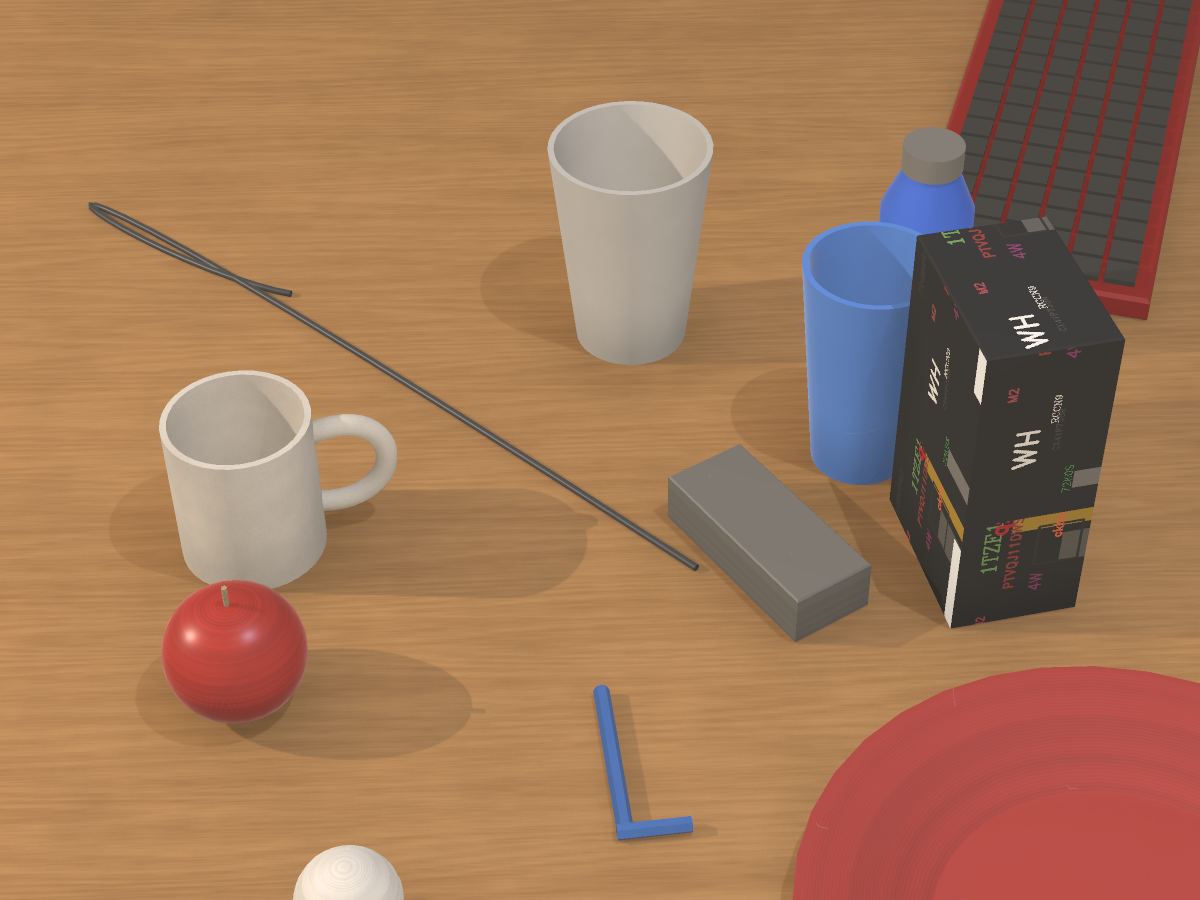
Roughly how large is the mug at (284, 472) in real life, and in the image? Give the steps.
True size ≈ 10.3 cm
Endpoints: (172, 495), (396, 451)
Size in the image = √((396 - 172)² + (495 - 451)²) = 228 px
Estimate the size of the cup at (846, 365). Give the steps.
True size ≈ 12.5 cm
Endpoints: (832, 478), (865, 222)
Size in the image = √((865 - 832)² + (478 - 222)²) = 258 px
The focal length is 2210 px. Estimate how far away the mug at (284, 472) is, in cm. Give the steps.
Distance from the camera = focal length · true size / size in the image = 2210 · 10.3 / 228 = 99.8 cm
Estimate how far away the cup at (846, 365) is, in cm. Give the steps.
Distance from the camera = focal length · true size / size in the image = 2210 · 12.5 / 258 = 107.1 cm
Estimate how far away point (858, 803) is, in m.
0.90
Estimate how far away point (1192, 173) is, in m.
1.25
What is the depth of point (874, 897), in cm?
86.9
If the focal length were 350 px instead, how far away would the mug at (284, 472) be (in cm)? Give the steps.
Distance from the camera = focal length · true size / size in the image = 350 · 10.3 / 228 = 15.8 cm
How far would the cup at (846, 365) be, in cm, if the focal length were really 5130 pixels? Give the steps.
Distance from the camera = focal length · true size / size in the image = 5130 · 12.5 / 258 = 248.5 cm
